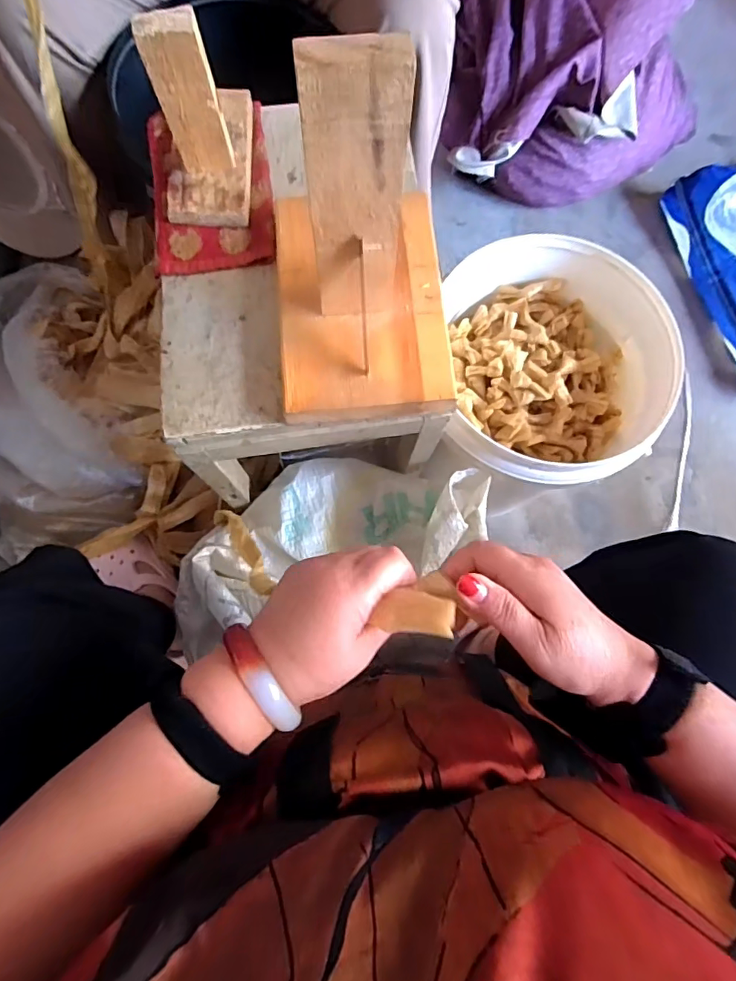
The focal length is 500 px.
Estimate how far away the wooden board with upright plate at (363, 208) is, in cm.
33.5
